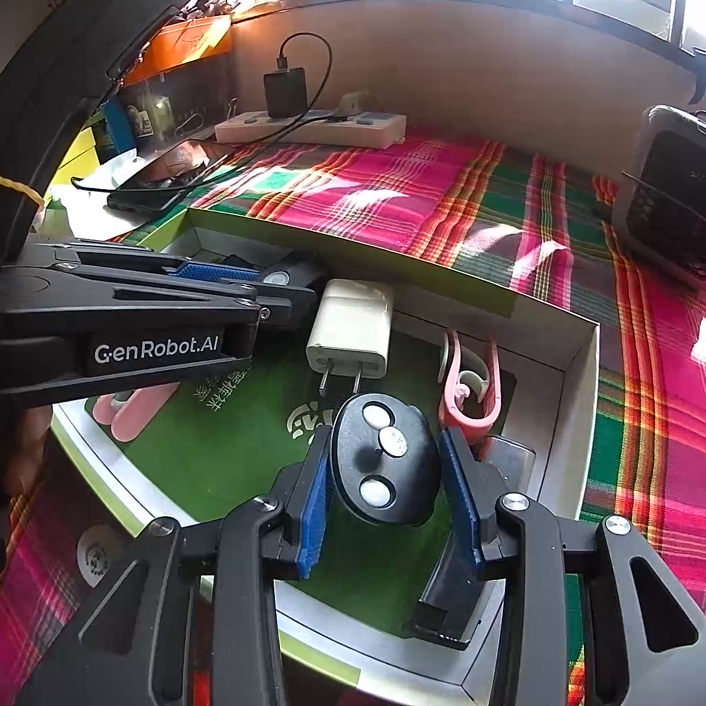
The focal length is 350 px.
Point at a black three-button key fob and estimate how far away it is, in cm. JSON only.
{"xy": [385, 465], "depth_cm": 10.7}
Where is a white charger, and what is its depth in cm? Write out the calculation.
Pixel: (351, 337)
Edges: (310, 334), (388, 342)
Size in pixels = √((388 - 310)² + (342 - 334)²) = 78 px
True size ≈ 3.2 cm
Depth = focal length × true size / size in pixels = 350 × 3.2 / 78 = 14.4 cm
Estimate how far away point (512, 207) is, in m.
0.260
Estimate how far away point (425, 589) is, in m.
0.091
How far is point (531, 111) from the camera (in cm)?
33.0
